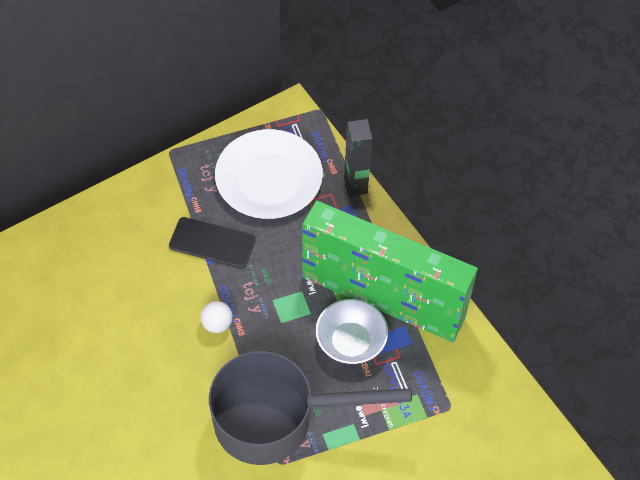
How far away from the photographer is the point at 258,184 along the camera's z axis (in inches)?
93.50

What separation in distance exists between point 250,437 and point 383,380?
0.255 meters

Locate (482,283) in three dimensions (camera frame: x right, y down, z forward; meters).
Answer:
(0.399, 0.107, 3.034)

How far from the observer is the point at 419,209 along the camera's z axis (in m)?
3.142

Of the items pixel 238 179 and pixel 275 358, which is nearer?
pixel 275 358

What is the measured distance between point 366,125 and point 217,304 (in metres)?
0.419

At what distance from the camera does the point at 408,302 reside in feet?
7.109

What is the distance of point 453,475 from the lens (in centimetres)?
208.6

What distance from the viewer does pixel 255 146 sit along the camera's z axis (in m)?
2.412

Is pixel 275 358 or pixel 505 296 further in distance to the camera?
pixel 505 296

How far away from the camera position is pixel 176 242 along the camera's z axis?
230.1 centimetres

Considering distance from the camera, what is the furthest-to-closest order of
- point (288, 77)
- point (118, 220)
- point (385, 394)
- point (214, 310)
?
point (288, 77) > point (118, 220) > point (214, 310) > point (385, 394)

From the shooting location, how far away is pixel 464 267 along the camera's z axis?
207.4cm

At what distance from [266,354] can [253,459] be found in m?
0.177

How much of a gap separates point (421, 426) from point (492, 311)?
0.910 metres

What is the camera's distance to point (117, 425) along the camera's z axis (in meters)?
2.123

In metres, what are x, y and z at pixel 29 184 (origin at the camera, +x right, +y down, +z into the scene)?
(-0.567, -0.108, 2.410)
